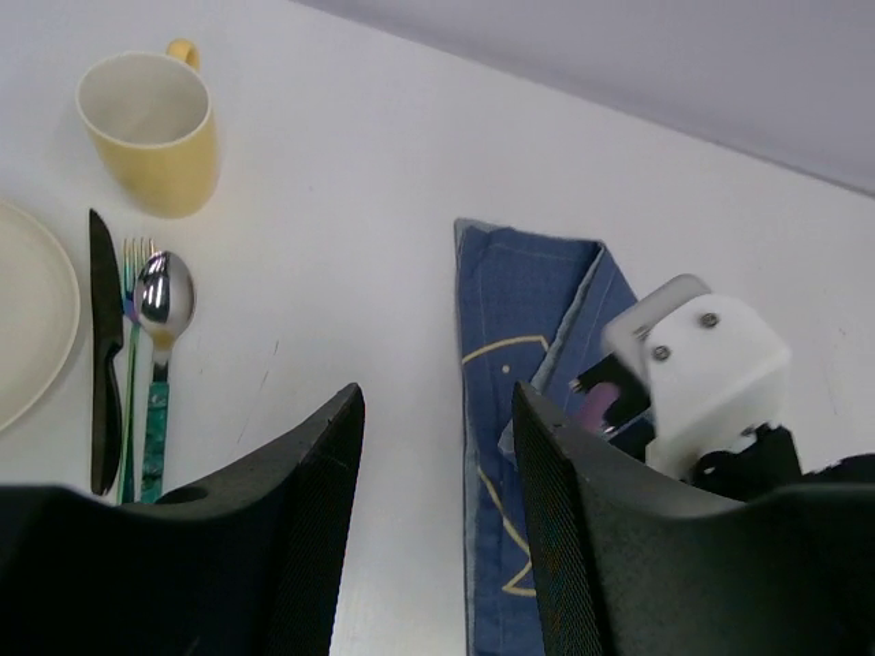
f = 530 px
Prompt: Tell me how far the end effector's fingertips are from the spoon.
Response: 29.7 cm

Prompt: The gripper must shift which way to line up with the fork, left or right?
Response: Left

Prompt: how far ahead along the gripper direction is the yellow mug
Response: 28.5 cm

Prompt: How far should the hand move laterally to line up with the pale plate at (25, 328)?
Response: Left by 28.5 cm

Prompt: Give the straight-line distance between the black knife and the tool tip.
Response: 32.5 cm

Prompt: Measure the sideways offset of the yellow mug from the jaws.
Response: Left by 21.2 cm

